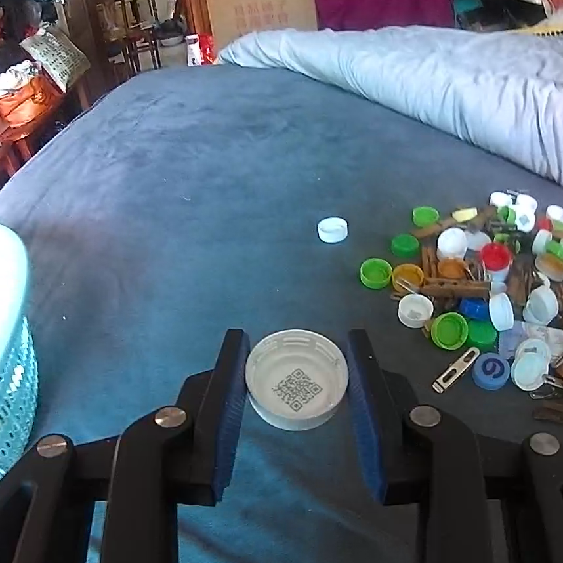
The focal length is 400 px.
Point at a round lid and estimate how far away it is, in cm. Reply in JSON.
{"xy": [295, 369], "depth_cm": 10.8}
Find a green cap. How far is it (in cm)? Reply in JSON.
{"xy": [405, 244], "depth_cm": 41.5}
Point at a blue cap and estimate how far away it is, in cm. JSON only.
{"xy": [492, 369], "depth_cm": 28.0}
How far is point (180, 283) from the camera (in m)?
0.40
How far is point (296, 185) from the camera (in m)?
0.55
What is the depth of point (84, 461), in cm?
6.7
